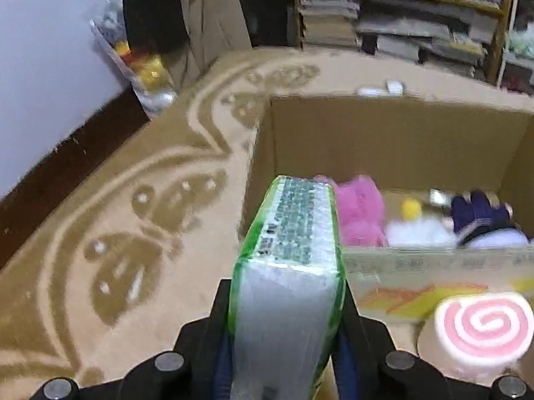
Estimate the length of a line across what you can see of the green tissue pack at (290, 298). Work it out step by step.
Actual span ~ 2.7 cm
Opposite edges: (229, 291), (341, 305)
Apparent span = sqrt((341 - 229)**2 + (305 - 291)**2) = 113 px
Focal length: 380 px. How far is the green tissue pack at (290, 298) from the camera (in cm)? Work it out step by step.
Distance from the camera = focal length * actual span / apparent span = 380 * 2.7 / 113 = 9.1 cm
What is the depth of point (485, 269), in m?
0.205
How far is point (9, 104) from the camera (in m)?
0.867
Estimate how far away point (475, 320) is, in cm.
22.0
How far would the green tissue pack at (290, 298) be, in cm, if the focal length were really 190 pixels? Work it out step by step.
Distance from the camera = focal length * actual span / apparent span = 190 * 2.7 / 113 = 4.5 cm
